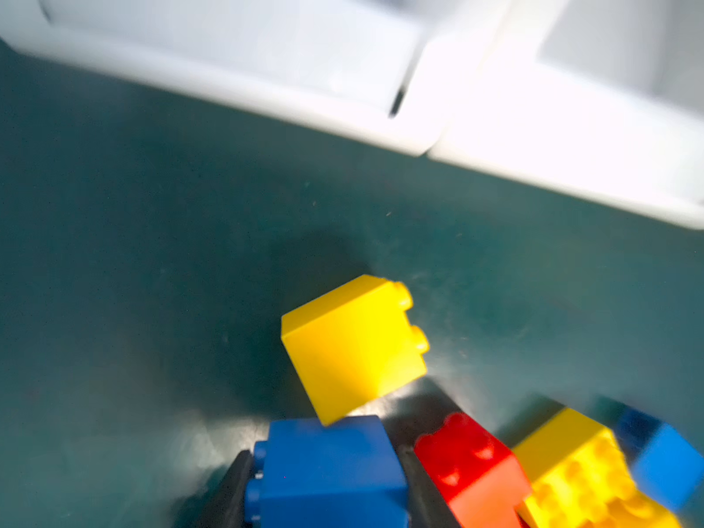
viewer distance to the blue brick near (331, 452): 8 centimetres
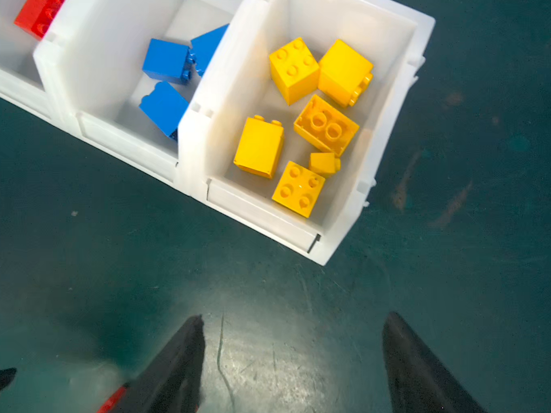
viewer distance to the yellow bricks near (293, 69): 22 centimetres
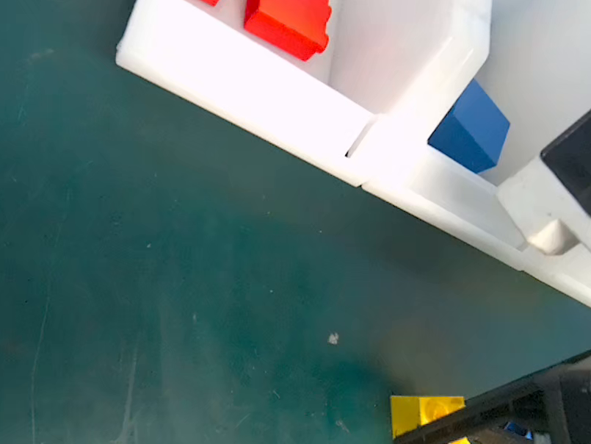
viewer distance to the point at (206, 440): 19 centimetres
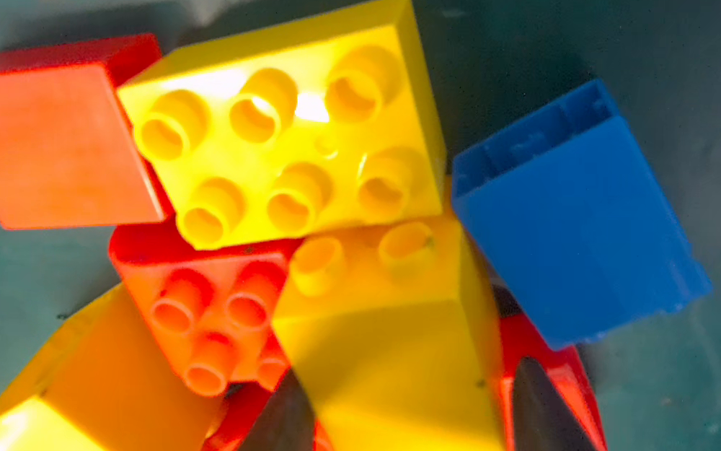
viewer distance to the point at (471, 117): 9 centimetres
